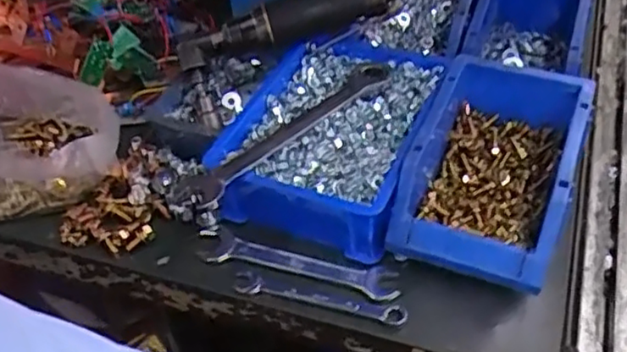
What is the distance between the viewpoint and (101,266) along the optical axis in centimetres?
50.8

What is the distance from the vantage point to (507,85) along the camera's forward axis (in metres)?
0.562

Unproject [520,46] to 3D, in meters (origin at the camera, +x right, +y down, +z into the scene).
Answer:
(0.204, -0.127, 0.656)

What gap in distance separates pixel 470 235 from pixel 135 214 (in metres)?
0.267

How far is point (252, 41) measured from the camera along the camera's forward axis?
59.5 centimetres

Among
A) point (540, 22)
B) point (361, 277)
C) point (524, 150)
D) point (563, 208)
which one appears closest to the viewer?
point (563, 208)

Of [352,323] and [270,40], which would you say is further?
[270,40]

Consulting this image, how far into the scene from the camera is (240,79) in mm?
646

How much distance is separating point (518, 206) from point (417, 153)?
9.6cm

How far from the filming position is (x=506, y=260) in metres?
0.459

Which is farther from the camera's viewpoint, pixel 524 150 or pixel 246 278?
pixel 524 150

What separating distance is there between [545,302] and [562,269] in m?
0.032

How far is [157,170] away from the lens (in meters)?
0.575

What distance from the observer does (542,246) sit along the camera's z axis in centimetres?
44.5

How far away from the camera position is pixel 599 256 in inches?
20.10

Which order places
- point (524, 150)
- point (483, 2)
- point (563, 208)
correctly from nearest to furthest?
point (563, 208) < point (524, 150) < point (483, 2)

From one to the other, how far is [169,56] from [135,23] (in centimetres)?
6.8

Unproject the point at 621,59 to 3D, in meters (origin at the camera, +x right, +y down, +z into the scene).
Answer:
(0.313, -0.118, 0.676)

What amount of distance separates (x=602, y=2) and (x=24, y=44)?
23.99 inches

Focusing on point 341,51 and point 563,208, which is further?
point 341,51

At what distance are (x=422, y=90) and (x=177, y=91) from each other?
217mm

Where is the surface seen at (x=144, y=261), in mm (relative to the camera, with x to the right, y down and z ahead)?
(-131, 67, 519)

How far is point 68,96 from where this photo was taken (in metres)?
0.600
